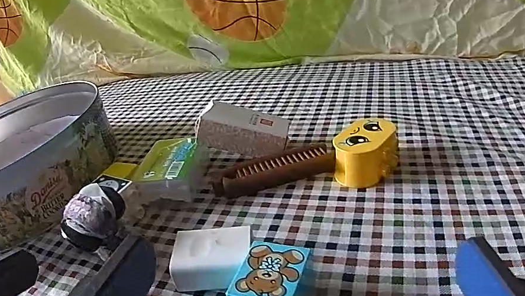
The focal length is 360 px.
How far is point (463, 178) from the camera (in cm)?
26.2
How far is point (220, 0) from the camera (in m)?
0.497
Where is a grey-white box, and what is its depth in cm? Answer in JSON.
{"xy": [242, 129], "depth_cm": 29.7}
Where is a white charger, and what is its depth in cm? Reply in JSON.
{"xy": [209, 256], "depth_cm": 18.8}
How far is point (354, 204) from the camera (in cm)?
25.1
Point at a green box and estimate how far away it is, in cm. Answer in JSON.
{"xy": [174, 164], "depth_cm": 27.1}
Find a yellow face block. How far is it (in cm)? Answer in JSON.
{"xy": [366, 155], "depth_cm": 25.7}
